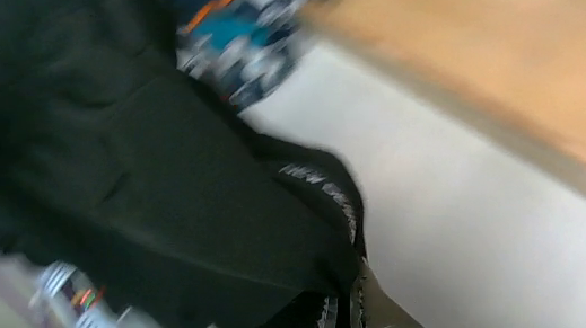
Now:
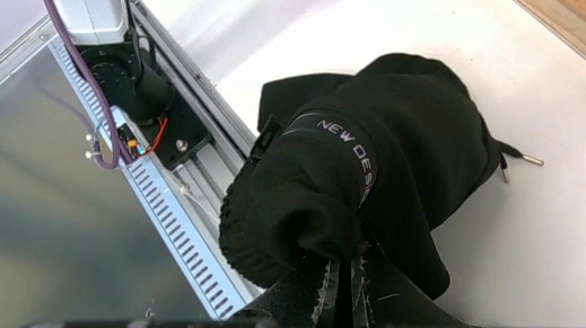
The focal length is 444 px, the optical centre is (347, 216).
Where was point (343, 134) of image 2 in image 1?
moved
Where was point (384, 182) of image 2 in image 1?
moved
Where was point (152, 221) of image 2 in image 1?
out of view
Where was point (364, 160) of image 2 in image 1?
moved
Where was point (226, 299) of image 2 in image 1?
out of view
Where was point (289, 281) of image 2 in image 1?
on the gripper
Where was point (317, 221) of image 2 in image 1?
moved
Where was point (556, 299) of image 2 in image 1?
out of view
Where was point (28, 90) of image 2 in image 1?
out of view
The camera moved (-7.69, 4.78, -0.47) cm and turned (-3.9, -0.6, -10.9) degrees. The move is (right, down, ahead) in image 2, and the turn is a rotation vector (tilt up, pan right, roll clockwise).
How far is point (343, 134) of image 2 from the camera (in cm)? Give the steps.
Same point in image 1: it moved, so can't triangulate
Estimated depth ≈ 14.6 cm
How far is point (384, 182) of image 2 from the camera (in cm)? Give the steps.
Same point in image 1: it moved, so can't triangulate
Estimated depth ≈ 16.5 cm
